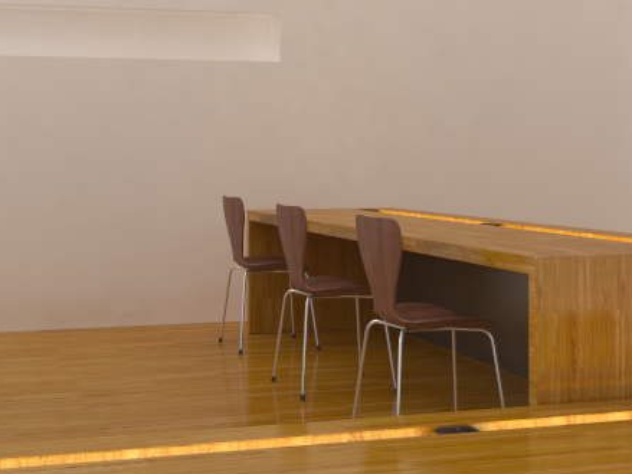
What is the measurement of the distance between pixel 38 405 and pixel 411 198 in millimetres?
3038

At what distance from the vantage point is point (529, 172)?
7.28 metres

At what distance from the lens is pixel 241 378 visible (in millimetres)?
5087

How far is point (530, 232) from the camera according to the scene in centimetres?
434

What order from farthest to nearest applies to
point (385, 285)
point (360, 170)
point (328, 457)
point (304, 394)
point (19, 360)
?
point (360, 170), point (19, 360), point (304, 394), point (385, 285), point (328, 457)

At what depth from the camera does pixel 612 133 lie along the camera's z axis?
742 cm

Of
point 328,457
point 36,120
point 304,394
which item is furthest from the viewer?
point 36,120

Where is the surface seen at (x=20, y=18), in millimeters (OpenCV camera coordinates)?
(-1532, -1138, 6637)

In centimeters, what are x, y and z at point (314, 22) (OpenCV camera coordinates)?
(-1, -116, 686)

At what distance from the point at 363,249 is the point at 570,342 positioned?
32.9 inches

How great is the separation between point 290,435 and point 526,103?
4633 millimetres

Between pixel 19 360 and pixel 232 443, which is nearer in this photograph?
pixel 232 443

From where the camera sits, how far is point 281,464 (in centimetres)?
269

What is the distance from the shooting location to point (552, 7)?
7.26 metres

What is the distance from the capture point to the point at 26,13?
21.8 ft

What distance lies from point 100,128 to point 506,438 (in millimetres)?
4098

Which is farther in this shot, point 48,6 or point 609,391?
point 48,6

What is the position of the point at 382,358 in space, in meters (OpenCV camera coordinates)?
(0.29, 0.52, 5.56)

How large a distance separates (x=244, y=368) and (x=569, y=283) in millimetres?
2262

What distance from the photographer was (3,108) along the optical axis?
643cm

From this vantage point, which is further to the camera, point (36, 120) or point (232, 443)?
point (36, 120)

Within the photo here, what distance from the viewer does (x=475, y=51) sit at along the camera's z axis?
714 cm

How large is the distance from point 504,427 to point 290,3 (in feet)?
13.6
